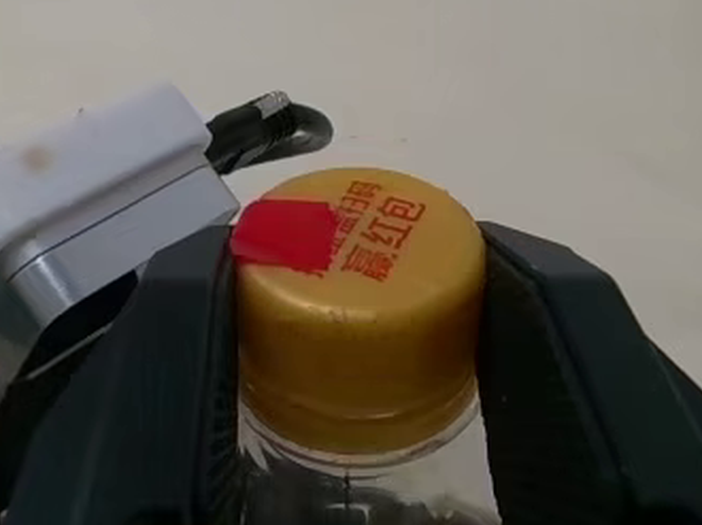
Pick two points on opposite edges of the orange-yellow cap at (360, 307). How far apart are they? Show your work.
Real span: about 3.2 cm
Opposite edges: (360, 168), (360, 453)
Span in the image = 453 - 168 = 285 px
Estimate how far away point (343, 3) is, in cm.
50.5
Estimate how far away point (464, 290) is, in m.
0.085
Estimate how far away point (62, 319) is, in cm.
12.5
